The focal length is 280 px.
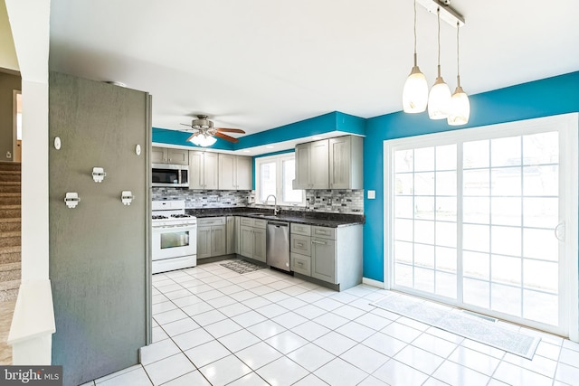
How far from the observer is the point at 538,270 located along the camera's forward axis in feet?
9.35

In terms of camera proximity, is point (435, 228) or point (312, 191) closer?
point (435, 228)

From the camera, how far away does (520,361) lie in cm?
230

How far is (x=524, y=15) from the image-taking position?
179 cm

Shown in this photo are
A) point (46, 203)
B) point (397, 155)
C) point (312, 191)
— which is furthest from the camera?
point (312, 191)

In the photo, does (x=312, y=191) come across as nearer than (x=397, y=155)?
No

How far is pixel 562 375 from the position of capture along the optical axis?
2123 millimetres

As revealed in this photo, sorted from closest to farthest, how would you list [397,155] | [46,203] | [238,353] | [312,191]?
[46,203], [238,353], [397,155], [312,191]

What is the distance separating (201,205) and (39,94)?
164 inches

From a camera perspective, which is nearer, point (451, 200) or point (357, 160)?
point (451, 200)

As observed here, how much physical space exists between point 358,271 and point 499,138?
8.04 ft

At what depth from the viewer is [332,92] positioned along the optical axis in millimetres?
3162

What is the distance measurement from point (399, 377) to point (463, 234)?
6.39 feet

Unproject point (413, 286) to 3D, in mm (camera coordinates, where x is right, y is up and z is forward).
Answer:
(1662, -1245, 3793)

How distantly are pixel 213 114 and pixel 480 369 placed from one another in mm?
4062

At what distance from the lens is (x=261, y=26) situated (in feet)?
6.25

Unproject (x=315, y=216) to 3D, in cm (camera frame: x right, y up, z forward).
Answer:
(46, -42, 504)

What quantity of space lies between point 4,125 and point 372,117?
4.32m

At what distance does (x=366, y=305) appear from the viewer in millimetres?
3424

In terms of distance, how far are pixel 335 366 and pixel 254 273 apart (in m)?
2.70

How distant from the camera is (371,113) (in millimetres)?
3969

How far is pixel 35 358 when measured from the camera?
3.59ft

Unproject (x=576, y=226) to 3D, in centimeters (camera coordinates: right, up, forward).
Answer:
(265, -31, 262)
